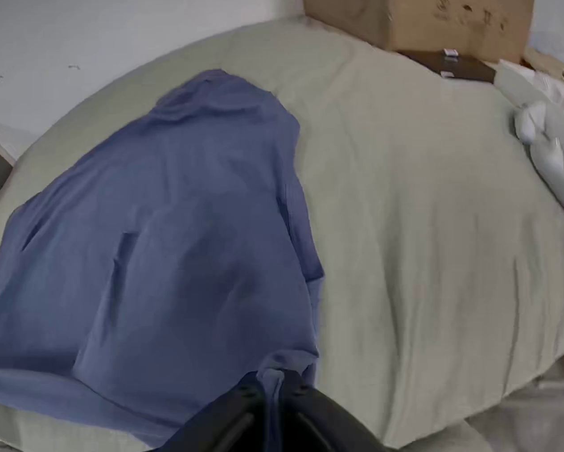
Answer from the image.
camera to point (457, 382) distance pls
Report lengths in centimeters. Around 12.4 centimeters
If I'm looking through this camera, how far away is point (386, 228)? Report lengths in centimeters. Around 20.3 centimeters
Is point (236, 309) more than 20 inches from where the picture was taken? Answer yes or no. No
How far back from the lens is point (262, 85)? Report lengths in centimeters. Around 39.2 centimeters
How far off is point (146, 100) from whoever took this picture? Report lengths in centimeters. Around 48.2 centimeters
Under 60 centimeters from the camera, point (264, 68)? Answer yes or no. Yes
